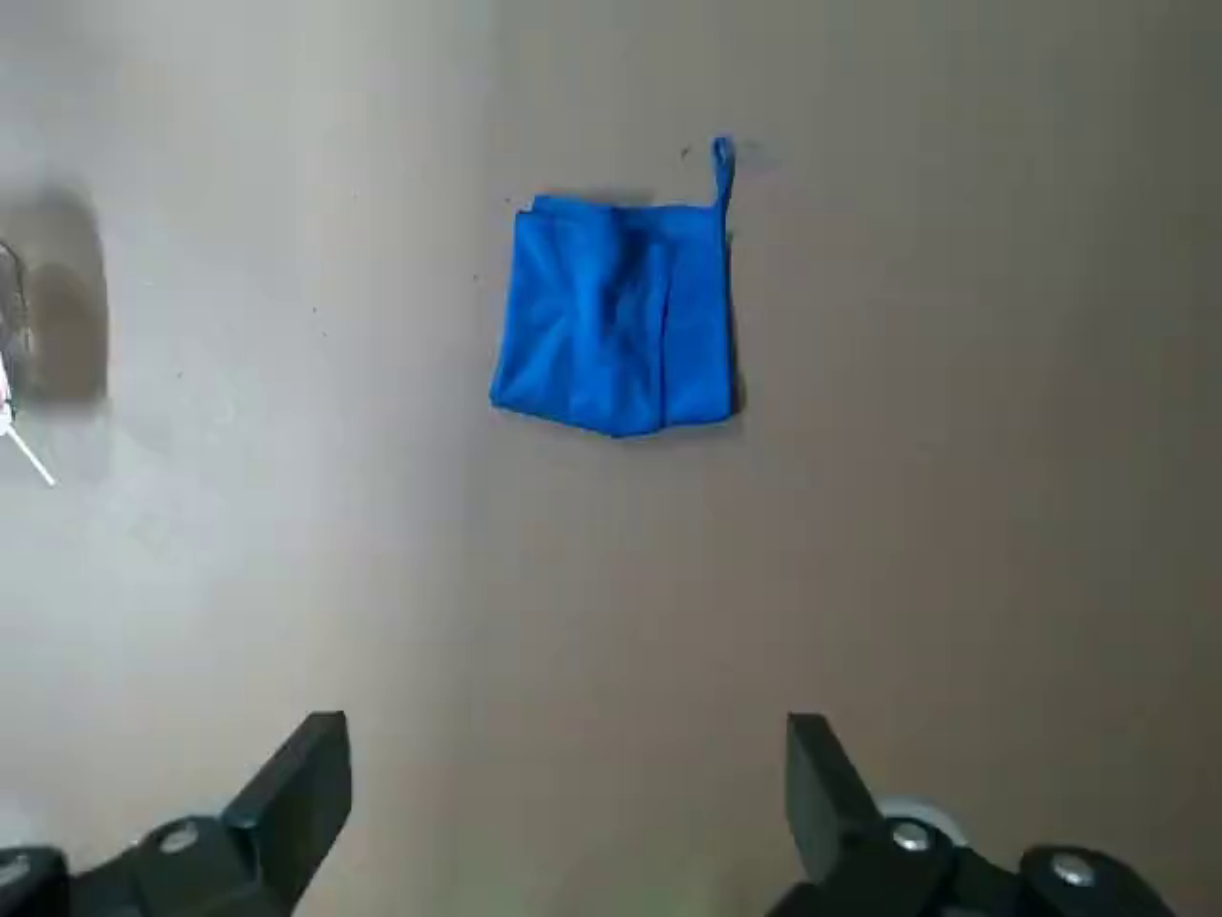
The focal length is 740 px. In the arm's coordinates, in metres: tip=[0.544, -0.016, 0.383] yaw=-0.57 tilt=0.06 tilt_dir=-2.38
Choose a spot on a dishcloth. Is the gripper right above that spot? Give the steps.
Dishcloth: pixel (615, 316)
Going straight down, the gripper lands at: (610, 445)
Error right in the image ≈ 0.005 m
Error up in the image ≈ 0.090 m
Image right, in the arm's axes = (cos(yaw), sin(yaw)) = (cos(-0.57), sin(-0.57)) = (0.842, -0.540)
Image up, in the arm's axes = (-sin(yaw), cos(yaw)) = (0.540, 0.842)
Move = error right × image right + error up × image up = 0.005 × (0.842, -0.540) + 0.090 × (0.540, 0.842) = (0.053, 0.073) m
Goal = tip + move = (0.544, -0.016) + (0.053, 0.073) = (0.597, 0.057) m
Length of the move = √(0.053² + 0.073²) = 0.090 m
Lined up (within 0.02 m)? 0.090 ≥ 0.02, so no
